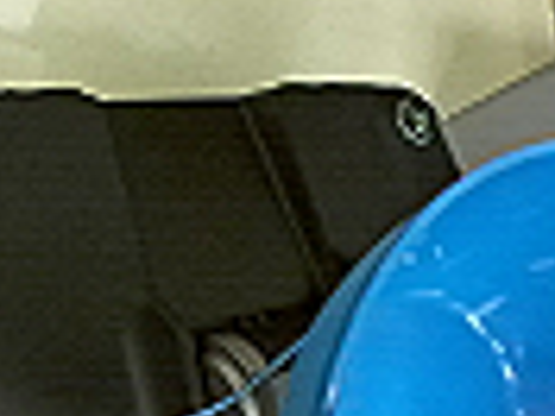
Input: Estimate the distance between the camera and the spot at pixel (x=40, y=198).
Output: Approximately 17 inches.
Input: So is the blue bowl at (x=545, y=337) further from the camera than 20 inches, would you say? Reply YES or NO.
Output: NO.
Input: am i right that the spot at pixel (x=356, y=148) is further from camera than the spot at pixel (x=501, y=255)
Reply YES or NO.
Output: YES.
Input: From where this photo was taken, how far away is the spot at pixel (x=368, y=236)?
Output: Around 24 inches.
Input: Any idea how far the spot at pixel (x=444, y=324) is from the spot at pixel (x=501, y=255)?
Output: ~1 inch
Input: For the spot at pixel (x=312, y=267) and the spot at pixel (x=444, y=324), which is farther from the camera?
Output: The spot at pixel (x=312, y=267) is further away.
